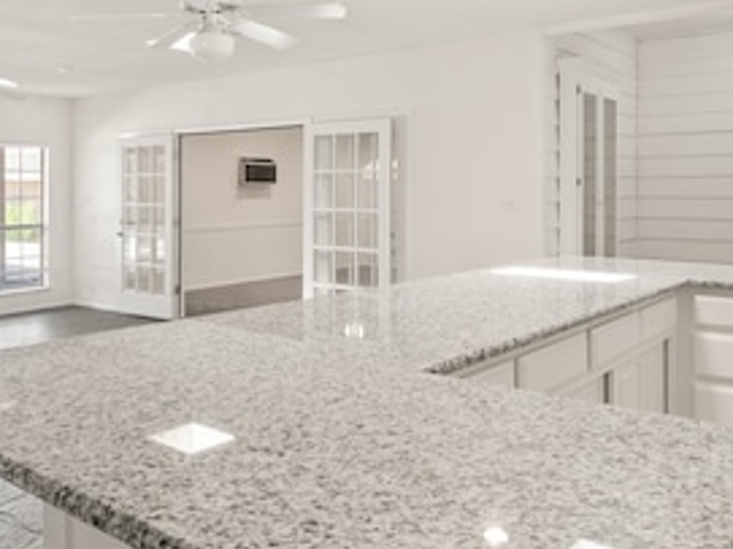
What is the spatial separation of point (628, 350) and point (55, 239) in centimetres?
714

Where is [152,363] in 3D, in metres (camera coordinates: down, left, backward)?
(0.19, 0.47, -1.62)

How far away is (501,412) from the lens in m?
1.31

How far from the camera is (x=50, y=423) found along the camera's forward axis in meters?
1.19

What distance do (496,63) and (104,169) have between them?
4692 millimetres

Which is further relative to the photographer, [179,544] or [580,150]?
[580,150]

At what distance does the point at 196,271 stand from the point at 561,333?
684 cm

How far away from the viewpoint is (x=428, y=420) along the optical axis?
1.26m

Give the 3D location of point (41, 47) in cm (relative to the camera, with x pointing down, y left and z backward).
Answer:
(-174, 250, -538)

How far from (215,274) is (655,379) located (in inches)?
256

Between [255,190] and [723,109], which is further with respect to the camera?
[255,190]

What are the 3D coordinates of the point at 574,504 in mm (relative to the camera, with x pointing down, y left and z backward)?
(257, -227, -943)

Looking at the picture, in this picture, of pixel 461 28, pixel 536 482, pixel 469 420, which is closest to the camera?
pixel 536 482

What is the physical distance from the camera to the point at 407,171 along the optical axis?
6.10 metres

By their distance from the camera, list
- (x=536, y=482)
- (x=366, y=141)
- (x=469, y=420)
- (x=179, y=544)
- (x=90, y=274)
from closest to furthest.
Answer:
(x=179, y=544) < (x=536, y=482) < (x=469, y=420) < (x=366, y=141) < (x=90, y=274)

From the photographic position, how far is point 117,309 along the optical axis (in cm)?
825

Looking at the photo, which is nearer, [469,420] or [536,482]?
[536,482]

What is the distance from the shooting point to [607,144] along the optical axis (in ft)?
21.2

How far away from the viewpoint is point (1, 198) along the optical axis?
784cm

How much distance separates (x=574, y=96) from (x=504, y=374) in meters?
4.22

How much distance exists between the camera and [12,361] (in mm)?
1592

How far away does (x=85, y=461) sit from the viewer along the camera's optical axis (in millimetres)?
1034

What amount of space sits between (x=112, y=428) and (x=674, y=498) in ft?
2.55
